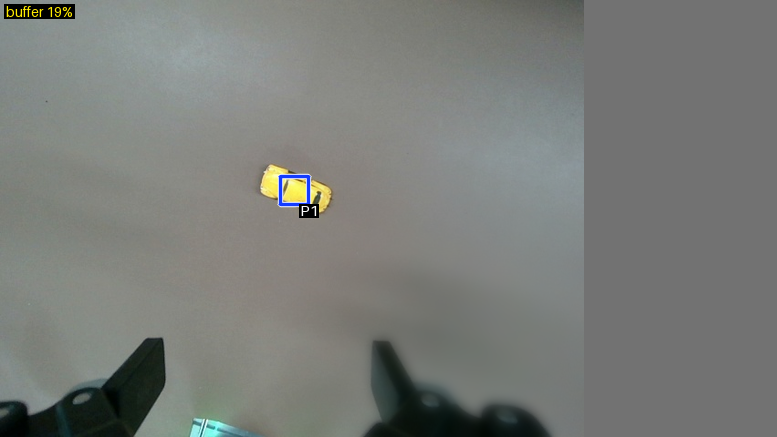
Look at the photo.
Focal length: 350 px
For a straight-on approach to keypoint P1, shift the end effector 0.014 m to the right and 0.061 m up.
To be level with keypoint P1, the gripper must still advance 0.364 m.
